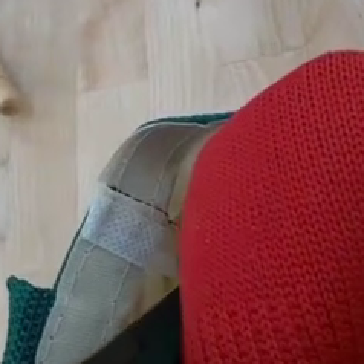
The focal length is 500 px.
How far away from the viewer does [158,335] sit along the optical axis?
2.85 inches

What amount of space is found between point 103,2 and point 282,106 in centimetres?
28.3

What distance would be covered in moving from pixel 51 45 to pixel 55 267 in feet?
0.48

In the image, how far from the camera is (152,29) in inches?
12.10

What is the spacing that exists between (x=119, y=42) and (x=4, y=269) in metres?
0.15

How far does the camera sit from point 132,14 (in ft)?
1.04

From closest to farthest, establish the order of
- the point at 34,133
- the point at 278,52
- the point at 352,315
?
the point at 352,315
the point at 278,52
the point at 34,133

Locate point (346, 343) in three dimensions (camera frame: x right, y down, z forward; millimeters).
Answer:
(21, 21, 61)

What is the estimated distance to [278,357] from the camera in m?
0.06

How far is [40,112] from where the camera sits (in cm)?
31.9

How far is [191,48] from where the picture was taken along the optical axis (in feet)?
0.96

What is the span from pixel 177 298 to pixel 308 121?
0.124 ft

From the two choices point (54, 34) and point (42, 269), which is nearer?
point (42, 269)

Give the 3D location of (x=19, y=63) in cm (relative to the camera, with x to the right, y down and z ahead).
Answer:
(-10.5, -7.8, 33.8)

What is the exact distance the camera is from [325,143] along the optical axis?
6.8 centimetres

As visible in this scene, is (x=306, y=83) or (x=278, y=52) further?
(x=278, y=52)

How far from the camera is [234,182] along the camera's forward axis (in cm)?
7.3
